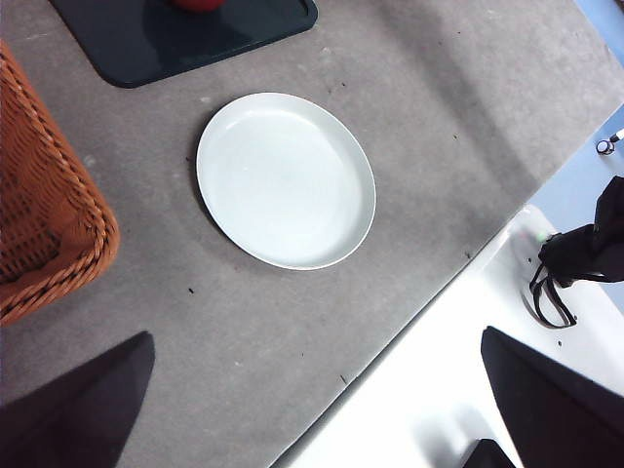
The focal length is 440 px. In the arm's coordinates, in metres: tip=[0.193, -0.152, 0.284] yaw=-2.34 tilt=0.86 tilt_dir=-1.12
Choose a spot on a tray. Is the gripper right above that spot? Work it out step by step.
Tray: pixel (147, 44)
Going straight down, the gripper lands at: (194, 406)
Offset right in the picture ≈ -0.083 m
Offset up in the picture ≈ 0.320 m
Picture right, in the arm's axes = (cos(yaw), sin(yaw)) = (cos(-2.34), sin(-2.34)) = (-0.696, -0.718)
Picture up, in the arm's axes = (-sin(yaw), cos(yaw)) = (0.718, -0.696)
Move = offset right × picture right + offset up × picture up = -0.083 × (-0.696, -0.718) + 0.320 × (0.718, -0.696) = (0.288, -0.163) m
Target = tip + move = (0.193, -0.152) + (0.288, -0.163) = (0.481, -0.315) m
Distance to move = √(0.288² + (-0.163)²) = 0.331 m
Lined up (within 0.02 m)? 0.331 ≥ 0.02, so no
